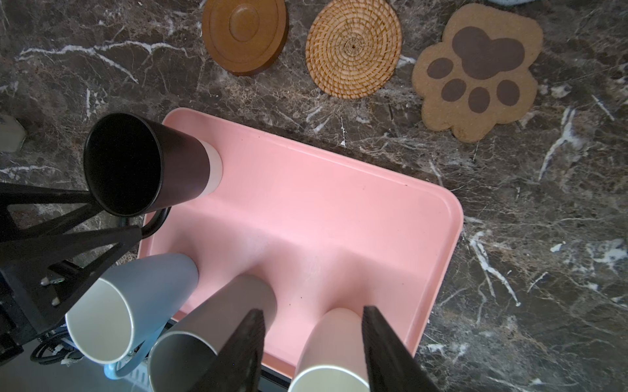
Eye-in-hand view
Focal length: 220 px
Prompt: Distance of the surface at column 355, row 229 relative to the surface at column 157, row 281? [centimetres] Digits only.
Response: 22.9

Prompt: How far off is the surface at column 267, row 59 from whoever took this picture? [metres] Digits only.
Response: 0.260

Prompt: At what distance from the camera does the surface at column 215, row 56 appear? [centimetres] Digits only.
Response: 27.2

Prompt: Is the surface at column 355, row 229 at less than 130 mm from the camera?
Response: Nope

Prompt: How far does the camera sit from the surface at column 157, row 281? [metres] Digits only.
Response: 0.243

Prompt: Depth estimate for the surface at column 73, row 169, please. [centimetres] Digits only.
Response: 34.3

